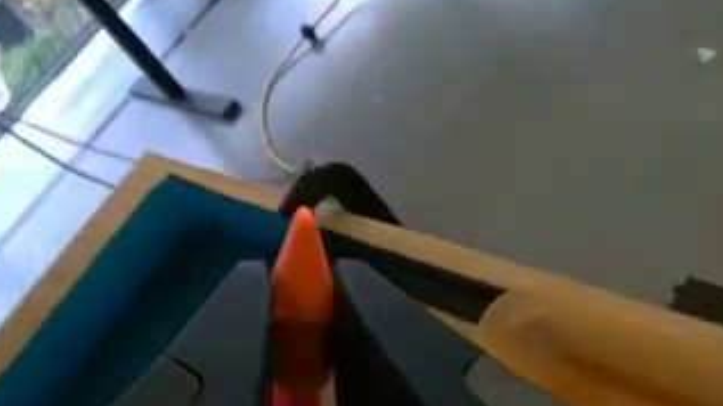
Query: For the log: distance between the point at (673, 340) and the point at (388, 158)? (Unit: metres)
Result: Approx. 1.74 metres
Query: Estimate depth: the point at (147, 106). (Unit: metres)
Result: Approx. 3.00 metres
Query: Which is further into the scene, the point at (507, 112) or the point at (133, 44)?
Result: The point at (133, 44)
Query: The point at (468, 60) or the point at (7, 204): which one is farther away from the camera?
Result: The point at (7, 204)
Query: What's the range from the camera to the point at (673, 340)? (Unit: metres)
Result: Approx. 0.34 metres
Query: Camera-to-point at (388, 158) range? (Unit: metres)
Result: Approx. 2.07 metres
